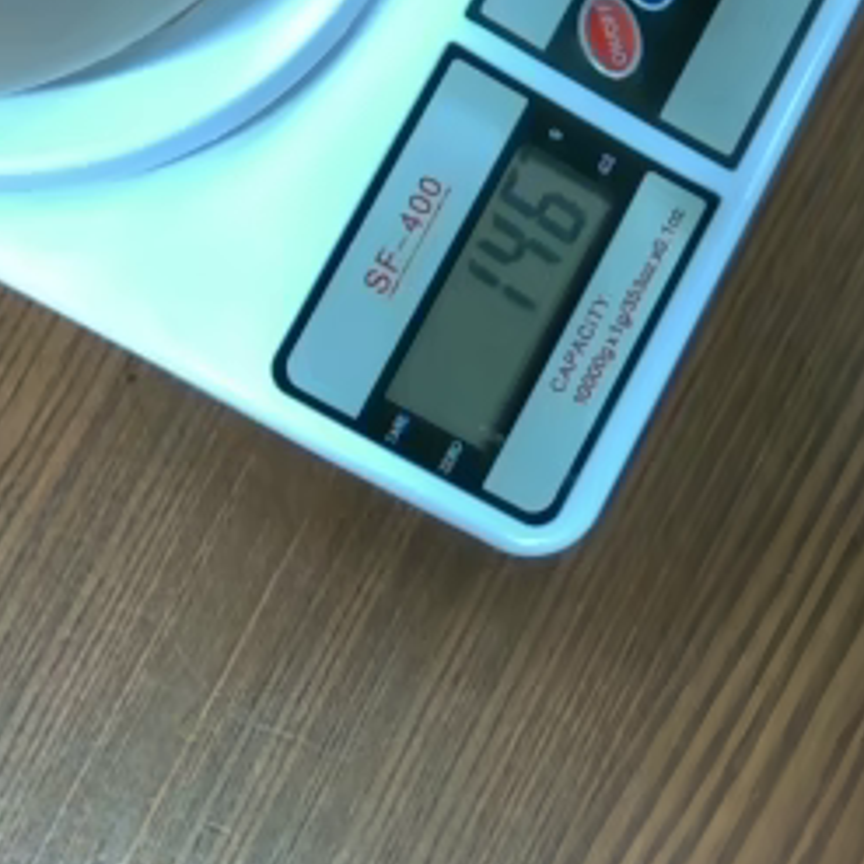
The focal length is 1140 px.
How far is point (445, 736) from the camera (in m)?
0.213
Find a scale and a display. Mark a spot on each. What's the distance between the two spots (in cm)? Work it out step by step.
Scale: pixel (390, 197), depth ≈ 19.8 cm
Display: pixel (536, 229), depth ≈ 20.1 cm
Gap across the image ≈ 2.6 cm
Depth gap = 20.1 − 19.8 = 0.3 cm
Distance = √(gap across the image² + depth gap²) = √(2.6² + 0.3²) = 2.6 cm
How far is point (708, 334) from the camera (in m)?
0.219
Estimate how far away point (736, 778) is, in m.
0.213
